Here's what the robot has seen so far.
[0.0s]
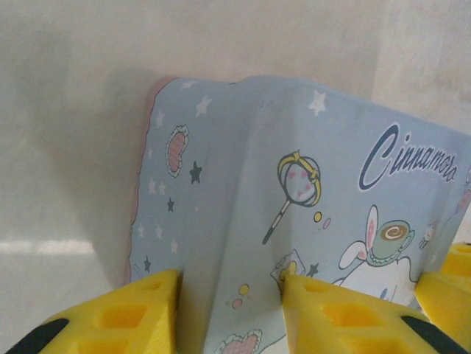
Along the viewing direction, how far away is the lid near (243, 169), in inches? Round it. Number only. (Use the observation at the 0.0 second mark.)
3
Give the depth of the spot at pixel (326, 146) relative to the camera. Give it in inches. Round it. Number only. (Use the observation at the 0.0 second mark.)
4
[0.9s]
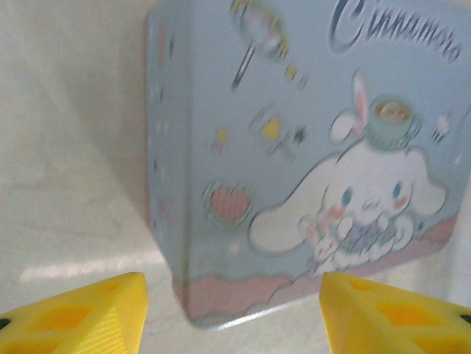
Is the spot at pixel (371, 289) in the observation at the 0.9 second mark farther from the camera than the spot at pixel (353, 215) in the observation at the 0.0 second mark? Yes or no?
No
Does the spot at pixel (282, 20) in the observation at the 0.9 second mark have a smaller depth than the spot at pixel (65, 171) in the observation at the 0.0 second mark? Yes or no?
Yes
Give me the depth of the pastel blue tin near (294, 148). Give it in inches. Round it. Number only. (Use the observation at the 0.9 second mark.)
4
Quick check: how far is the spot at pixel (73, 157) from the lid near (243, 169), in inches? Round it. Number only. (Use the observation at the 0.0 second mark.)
3
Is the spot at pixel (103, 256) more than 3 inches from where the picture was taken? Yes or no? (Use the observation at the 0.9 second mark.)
Yes
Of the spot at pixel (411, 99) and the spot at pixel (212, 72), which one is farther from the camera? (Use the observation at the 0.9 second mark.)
spot at pixel (411, 99)
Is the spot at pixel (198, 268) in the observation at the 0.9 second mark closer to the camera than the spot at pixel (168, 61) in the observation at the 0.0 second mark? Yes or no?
Yes
